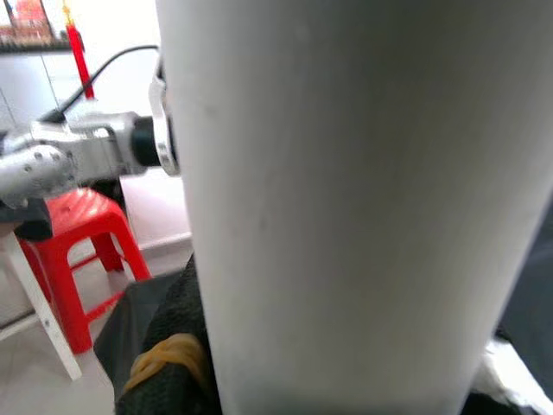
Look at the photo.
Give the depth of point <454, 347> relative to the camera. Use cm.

Depth: 5.9 cm.

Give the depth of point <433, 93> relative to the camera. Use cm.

Depth: 4.2 cm.

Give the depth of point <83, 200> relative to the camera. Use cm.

Depth: 99.1 cm.

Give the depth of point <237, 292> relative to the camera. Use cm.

Depth: 5.9 cm.

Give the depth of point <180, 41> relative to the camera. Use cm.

Depth: 4.9 cm.

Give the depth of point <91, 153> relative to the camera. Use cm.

Depth: 28.1 cm.

